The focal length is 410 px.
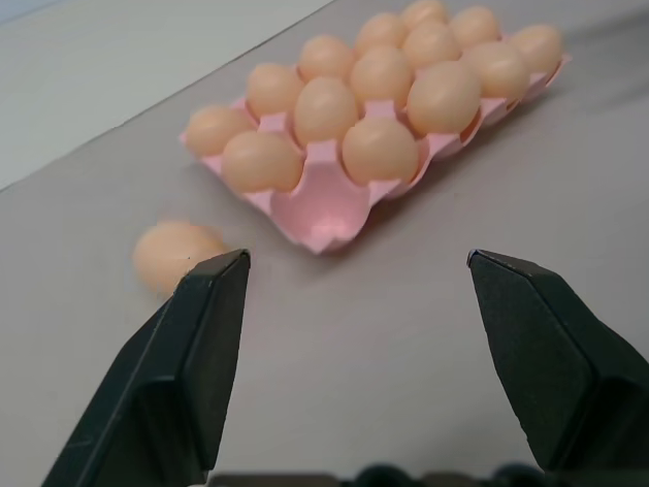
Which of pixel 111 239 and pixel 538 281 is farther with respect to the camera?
pixel 111 239

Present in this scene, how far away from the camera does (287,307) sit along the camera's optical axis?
195 mm

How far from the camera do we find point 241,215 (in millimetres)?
241

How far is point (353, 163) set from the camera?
0.676 feet

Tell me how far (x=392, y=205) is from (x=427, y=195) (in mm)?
22

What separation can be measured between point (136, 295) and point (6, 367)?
65 mm

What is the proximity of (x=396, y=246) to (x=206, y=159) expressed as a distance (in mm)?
117

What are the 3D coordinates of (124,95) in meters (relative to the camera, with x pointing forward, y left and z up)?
(0.356, 0.178, 0.132)

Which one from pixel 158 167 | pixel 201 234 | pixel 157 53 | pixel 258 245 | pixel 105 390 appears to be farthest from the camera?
pixel 157 53

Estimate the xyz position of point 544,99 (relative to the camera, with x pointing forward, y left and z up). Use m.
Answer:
(0.281, -0.153, 0.101)

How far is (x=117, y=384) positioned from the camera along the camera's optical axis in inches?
2.41

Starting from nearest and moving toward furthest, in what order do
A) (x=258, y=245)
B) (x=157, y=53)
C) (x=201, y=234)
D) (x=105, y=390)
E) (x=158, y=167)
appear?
(x=105, y=390), (x=201, y=234), (x=258, y=245), (x=158, y=167), (x=157, y=53)

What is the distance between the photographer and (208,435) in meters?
0.07

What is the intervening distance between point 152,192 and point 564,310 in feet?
0.82

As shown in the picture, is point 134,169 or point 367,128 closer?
point 367,128

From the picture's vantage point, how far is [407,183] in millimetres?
208

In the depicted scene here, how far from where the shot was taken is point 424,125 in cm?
21.7

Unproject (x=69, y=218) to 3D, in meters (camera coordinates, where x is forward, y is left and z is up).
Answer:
(0.254, 0.162, 0.016)

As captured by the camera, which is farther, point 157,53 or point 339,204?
point 157,53

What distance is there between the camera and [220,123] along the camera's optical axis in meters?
0.23

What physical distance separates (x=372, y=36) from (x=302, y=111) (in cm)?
10.1

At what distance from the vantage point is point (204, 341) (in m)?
0.07

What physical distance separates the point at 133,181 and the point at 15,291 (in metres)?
0.10
